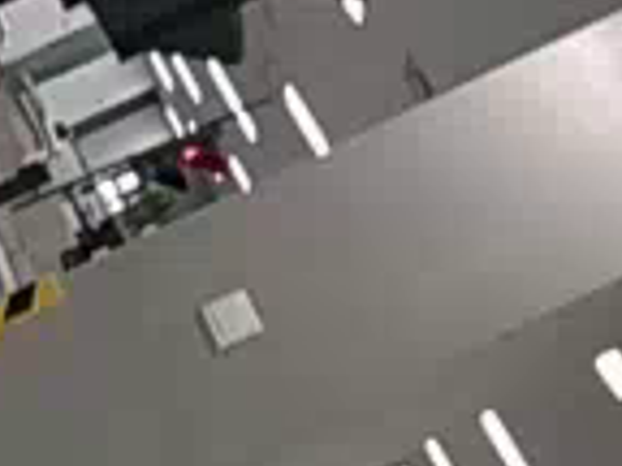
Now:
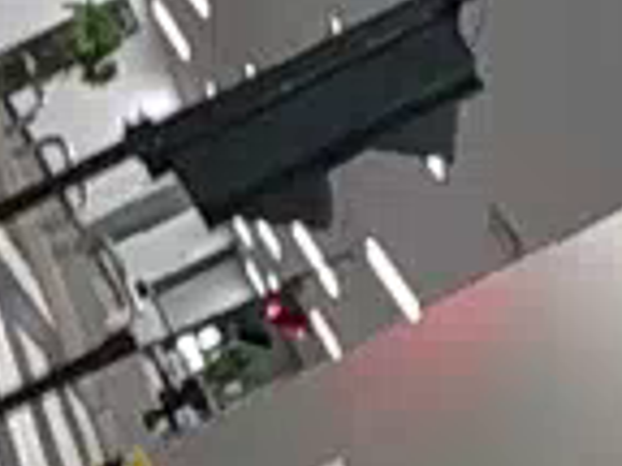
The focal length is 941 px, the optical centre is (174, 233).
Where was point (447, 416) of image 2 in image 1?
[345, 248]
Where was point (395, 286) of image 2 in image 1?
[309, 132]
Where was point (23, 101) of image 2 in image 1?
out of view
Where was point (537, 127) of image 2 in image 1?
out of view
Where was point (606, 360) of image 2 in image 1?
[496, 198]
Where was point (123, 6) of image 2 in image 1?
out of view
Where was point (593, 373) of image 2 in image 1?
[483, 210]
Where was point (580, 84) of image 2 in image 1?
out of view
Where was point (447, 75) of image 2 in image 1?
out of view
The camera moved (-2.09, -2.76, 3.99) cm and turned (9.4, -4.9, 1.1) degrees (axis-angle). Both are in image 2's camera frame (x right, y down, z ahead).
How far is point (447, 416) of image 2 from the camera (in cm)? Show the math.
Match in image 1: (345, 248)
Lens distortion: small
Without the rotation = (345, 248) rotated by (-9.4, 4.9, -1.1) degrees = (435, 402)
Disparity in y = 402 - 416 = -14 px
Pixels from centre = 402 - 233 = 169 px
Depth = (focal length * move down - pixels from centre * move ahead) / disparity = (941 * (-2.76) - 169 * 3.99) / (-14) = (-2597.16 - 674.31) / (-14) = -3271.47 / (-14) = 233.7 cm
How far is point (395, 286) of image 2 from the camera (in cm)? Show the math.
Match in image 1: (309, 132)
Lens distortion: small
Without the rotation = (309, 132) rotated by (-9.4, 4.9, -1.1) degrees = (391, 283)
Disparity in x = 391 - 395 = -4 px, too small to triangulate
Estimated depth: about 694.1 cm
